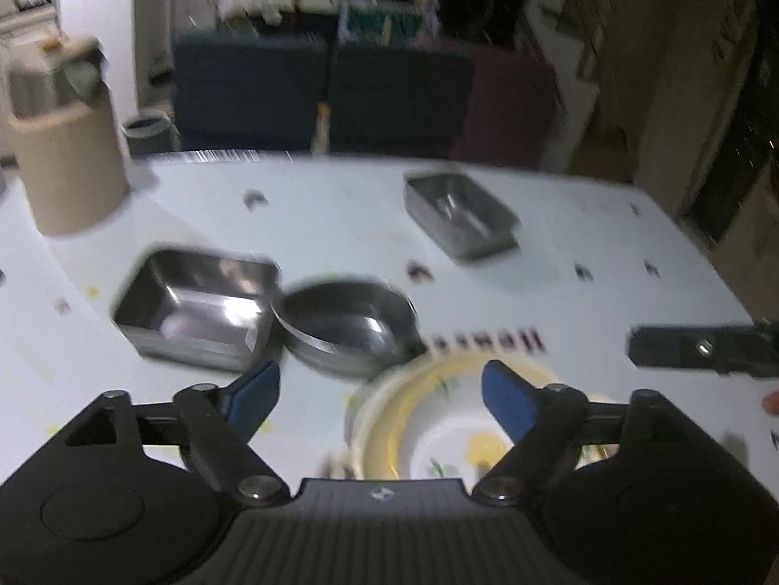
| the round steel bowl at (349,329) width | 10.4 centimeters. |
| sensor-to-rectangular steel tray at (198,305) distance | 34.7 centimeters. |
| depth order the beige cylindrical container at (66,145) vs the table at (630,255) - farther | The table. |
